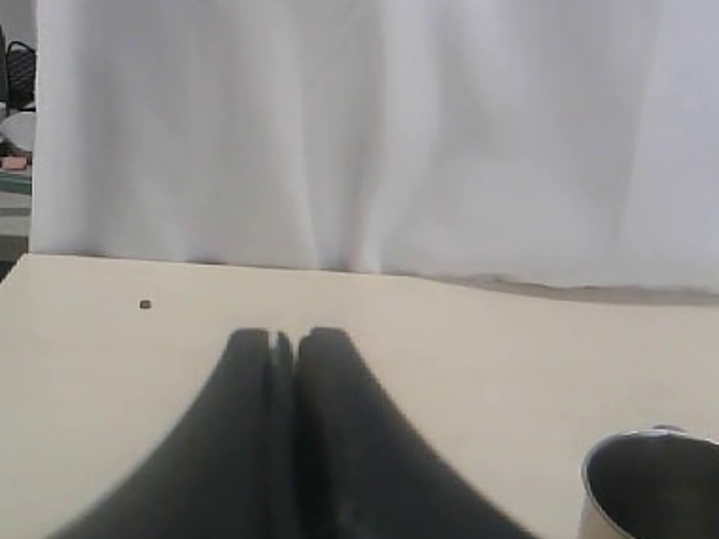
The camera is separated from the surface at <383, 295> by 27.3 in.
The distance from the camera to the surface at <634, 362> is 24.7 in.
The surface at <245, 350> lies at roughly 4.3 in from the camera.
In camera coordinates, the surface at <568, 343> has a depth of 25.4 in.
